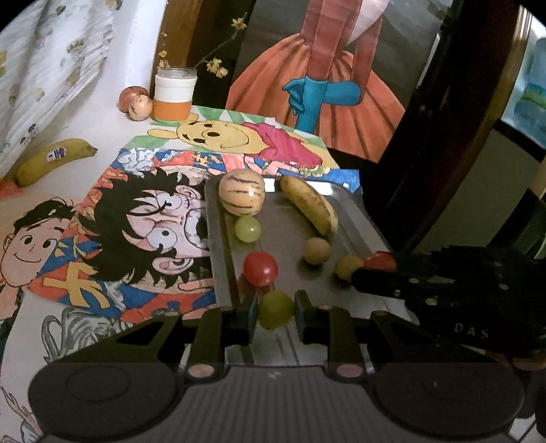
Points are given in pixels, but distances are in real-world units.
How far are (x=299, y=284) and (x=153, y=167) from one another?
240mm

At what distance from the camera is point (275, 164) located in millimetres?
362

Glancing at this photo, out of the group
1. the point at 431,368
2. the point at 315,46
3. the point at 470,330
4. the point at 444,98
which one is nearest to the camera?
the point at 431,368

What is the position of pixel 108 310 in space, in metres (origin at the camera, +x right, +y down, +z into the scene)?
(-0.123, 0.054, 0.150)

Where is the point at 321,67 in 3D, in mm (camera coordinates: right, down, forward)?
(133, -514, 641)

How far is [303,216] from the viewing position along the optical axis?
31.2cm

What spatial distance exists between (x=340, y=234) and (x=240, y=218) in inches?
4.90

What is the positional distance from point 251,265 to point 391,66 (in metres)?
0.82

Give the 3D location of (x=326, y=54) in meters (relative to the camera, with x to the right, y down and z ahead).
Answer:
(0.149, -0.551, 0.611)

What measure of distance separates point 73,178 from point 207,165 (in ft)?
0.61

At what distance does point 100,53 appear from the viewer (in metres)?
0.25

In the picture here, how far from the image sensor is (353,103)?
2.388ft

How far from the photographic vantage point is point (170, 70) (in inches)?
14.71

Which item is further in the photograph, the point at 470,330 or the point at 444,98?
the point at 444,98

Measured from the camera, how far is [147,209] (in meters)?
0.24

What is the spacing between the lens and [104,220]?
0.689 ft

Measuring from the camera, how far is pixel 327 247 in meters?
0.24

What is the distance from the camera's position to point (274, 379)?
54mm

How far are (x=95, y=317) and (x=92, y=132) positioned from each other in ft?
1.17

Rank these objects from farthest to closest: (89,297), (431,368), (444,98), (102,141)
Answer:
(444,98)
(102,141)
(89,297)
(431,368)

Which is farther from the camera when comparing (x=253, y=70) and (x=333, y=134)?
(x=333, y=134)

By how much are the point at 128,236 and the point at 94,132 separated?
281 millimetres
